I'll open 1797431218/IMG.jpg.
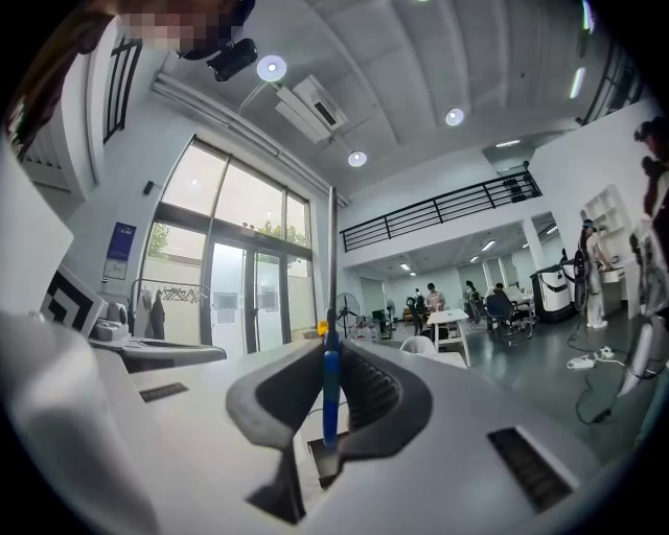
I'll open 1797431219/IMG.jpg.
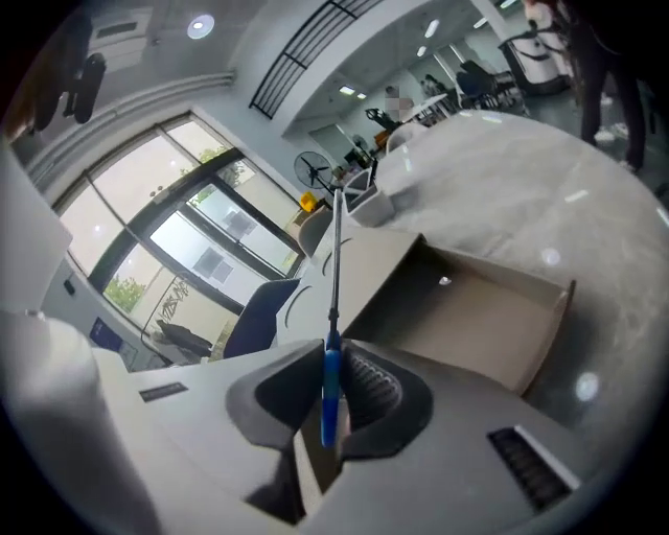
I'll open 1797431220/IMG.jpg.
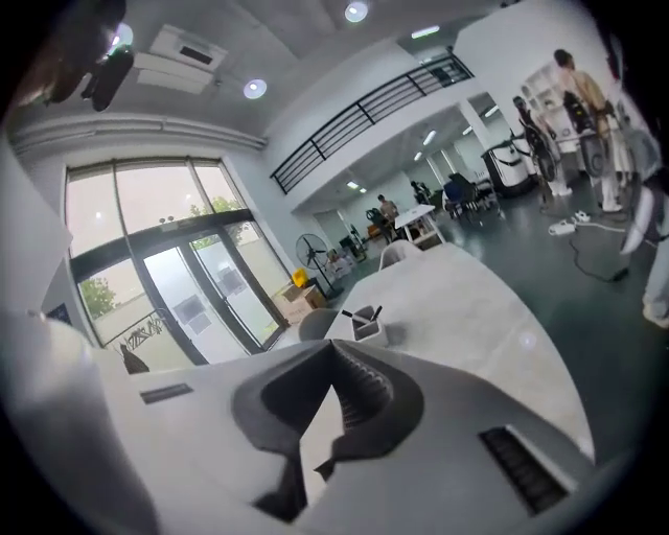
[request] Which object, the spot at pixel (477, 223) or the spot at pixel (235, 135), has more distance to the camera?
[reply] spot at pixel (235, 135)
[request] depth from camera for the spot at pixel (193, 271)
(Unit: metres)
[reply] 1.98
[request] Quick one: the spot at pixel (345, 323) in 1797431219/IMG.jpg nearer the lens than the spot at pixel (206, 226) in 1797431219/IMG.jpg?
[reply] yes
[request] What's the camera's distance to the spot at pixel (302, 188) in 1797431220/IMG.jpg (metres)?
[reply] 3.87
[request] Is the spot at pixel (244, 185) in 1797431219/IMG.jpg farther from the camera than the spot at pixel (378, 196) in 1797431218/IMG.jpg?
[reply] no
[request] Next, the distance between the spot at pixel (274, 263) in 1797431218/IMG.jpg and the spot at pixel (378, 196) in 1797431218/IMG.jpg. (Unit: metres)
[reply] 3.75
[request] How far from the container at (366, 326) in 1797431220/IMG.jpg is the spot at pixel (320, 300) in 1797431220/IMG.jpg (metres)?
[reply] 2.52
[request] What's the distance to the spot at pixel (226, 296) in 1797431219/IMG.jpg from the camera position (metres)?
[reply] 2.04
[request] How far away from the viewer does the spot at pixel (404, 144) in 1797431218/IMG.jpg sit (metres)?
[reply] 4.27
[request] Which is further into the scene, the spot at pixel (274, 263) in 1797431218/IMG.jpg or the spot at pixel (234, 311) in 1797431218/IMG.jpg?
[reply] spot at pixel (274, 263) in 1797431218/IMG.jpg
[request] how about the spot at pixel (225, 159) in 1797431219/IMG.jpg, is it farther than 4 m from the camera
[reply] no
